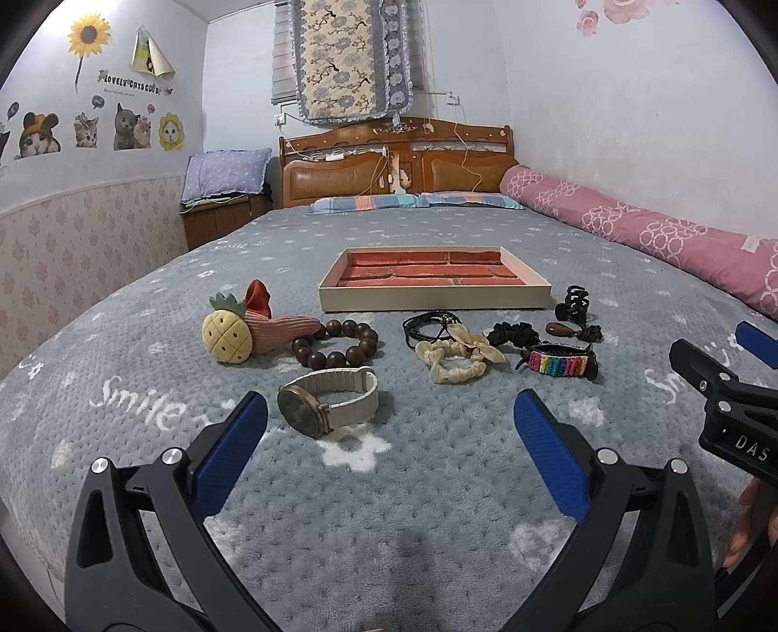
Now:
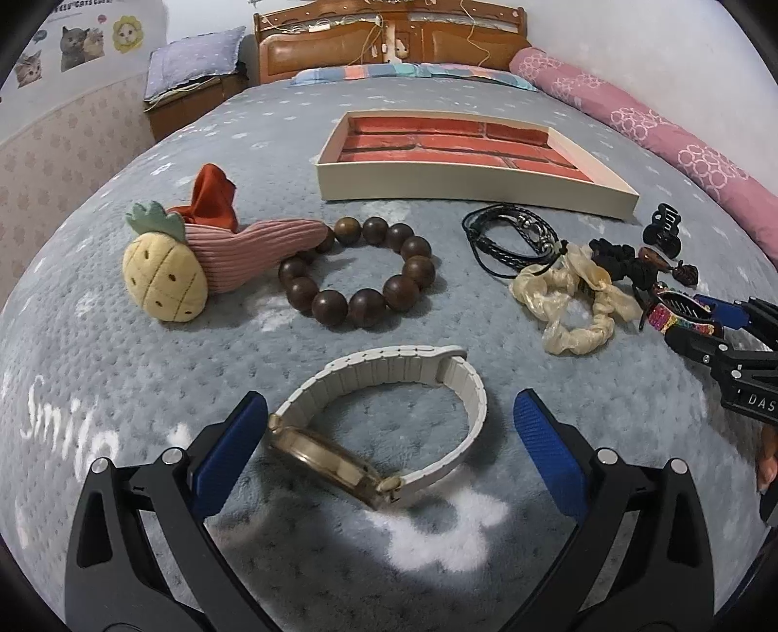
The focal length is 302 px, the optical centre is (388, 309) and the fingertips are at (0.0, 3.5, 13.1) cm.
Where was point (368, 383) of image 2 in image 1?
[329, 389]
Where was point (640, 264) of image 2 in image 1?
[530, 332]
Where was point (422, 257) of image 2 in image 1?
[370, 339]
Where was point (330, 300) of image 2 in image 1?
[317, 356]
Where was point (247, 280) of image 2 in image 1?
[274, 348]
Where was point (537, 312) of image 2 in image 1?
[425, 360]
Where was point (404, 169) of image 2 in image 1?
[377, 292]
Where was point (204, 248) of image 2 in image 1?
[253, 324]
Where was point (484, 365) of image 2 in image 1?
[393, 388]
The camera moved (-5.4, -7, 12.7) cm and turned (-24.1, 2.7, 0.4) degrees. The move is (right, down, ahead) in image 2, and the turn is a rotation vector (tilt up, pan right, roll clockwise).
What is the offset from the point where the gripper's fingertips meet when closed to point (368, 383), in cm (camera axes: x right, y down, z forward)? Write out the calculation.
Match in image 1: (329, 389)
Lens distortion: small
With the camera's turn undone = (329, 389) rotated by (24.1, -2.7, -0.4) degrees = (315, 260)
Disparity in y = 260 − 383 = -123 px
Pixels from centre = 260 − 309 = -49 px
Depth = (focal length × move down − pixels from centre × move ahead) ÷ disparity = (302 × (-7) − (-49) × 12.7) ÷ (-123) = (-2114 − (-622.3)) ÷ (-123) = -1491.7 ÷ (-123) = 12.1 cm
Right of the camera = (x − centre x) × depth ÷ focal length = (368 − 388) × 12.1 ÷ 302 = -0.8 cm
Down from the camera = (y − centre y) × depth ÷ focal length = (383 − 309) × 12.1 ÷ 302 = 3.0 cm
Offset = (right, down, depth) − fingertips = (-0.8, 3.0, 12.1) − (0.0, 3.5, 13.1) = (-0.8, -0.5, -1.0) cm
Between the fingers? yes
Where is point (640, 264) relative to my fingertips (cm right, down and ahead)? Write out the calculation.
Match in image 1: (530, 332)
Lens distortion: too large to triangulate
Estimated depth ≈ 16.4 cm
Right of the camera ≈ 18.8 cm
Down from the camera ≈ -3.4 cm
Offset = (right, down, depth) − fingertips = (18.8, -3.4, 16.4) − (0.0, 3.5, 13.1) = (18.8, -6.9, 3.3) cm
Between the fingers? no
